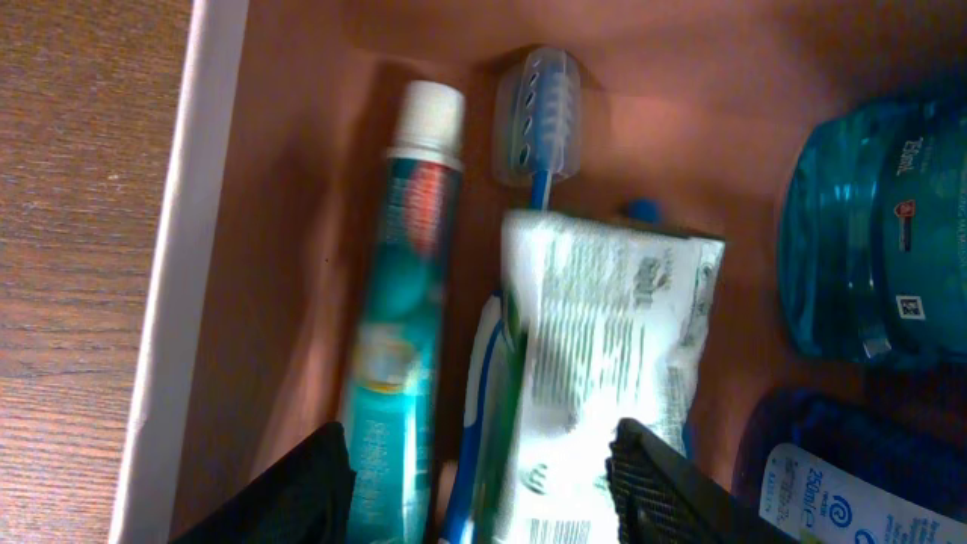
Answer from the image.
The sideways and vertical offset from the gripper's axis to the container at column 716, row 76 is 69 mm right and 61 mm up.
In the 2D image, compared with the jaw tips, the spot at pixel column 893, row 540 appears lower.
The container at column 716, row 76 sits 126 mm from the gripper's fingertips.
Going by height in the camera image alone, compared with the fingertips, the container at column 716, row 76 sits higher.
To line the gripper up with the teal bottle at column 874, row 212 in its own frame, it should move 107 mm right and 29 mm up.
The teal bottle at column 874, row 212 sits 124 mm from the gripper's fingertips.
